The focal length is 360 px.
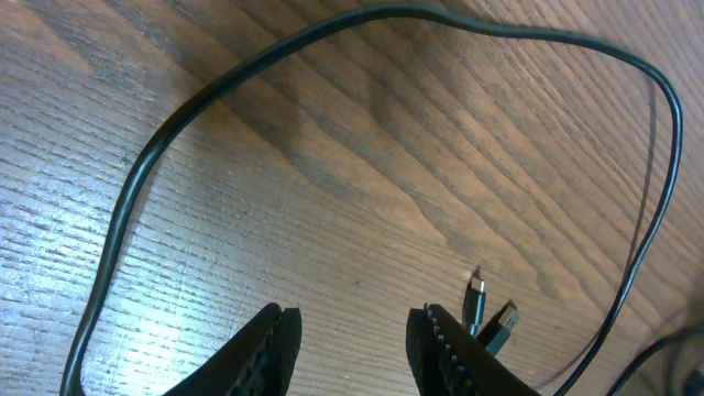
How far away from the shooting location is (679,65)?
217 mm

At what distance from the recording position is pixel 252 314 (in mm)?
153

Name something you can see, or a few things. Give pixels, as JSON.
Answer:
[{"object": "looped black cable", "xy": [130, 189]}]

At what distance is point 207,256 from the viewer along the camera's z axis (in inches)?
5.47

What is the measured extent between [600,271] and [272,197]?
0.235m

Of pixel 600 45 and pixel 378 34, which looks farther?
pixel 600 45

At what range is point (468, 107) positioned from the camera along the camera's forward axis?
0.545 ft

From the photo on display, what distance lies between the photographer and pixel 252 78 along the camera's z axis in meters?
0.127

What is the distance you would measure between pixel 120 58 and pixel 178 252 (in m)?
0.069

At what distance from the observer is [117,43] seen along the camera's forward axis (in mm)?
109

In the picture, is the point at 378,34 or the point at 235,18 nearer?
the point at 235,18

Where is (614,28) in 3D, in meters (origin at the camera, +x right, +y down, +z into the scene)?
(0.138, -0.091, 0.188)

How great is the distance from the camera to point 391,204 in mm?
165

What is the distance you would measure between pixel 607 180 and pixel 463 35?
14.3 cm

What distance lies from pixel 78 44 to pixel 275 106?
6.1cm

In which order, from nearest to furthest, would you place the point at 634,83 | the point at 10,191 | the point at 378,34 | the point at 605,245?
the point at 10,191, the point at 378,34, the point at 634,83, the point at 605,245

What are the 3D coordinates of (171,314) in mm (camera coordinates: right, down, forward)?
(-72, 45, 140)

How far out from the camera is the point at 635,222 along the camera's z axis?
24.7 centimetres
